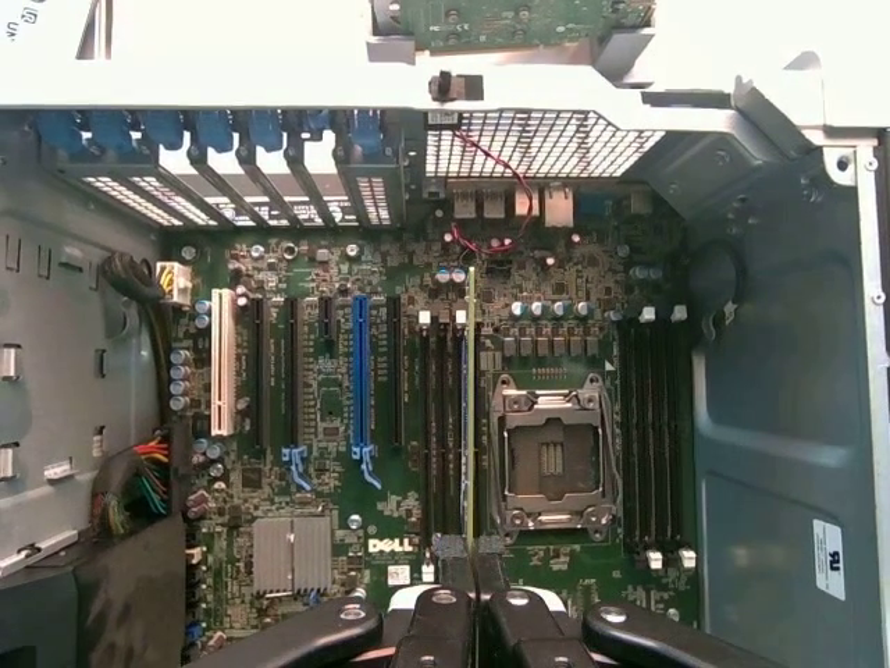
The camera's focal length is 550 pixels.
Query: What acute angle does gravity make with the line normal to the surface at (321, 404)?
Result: 5 degrees
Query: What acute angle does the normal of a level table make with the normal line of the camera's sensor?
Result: 9 degrees
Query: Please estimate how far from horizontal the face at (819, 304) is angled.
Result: 80 degrees
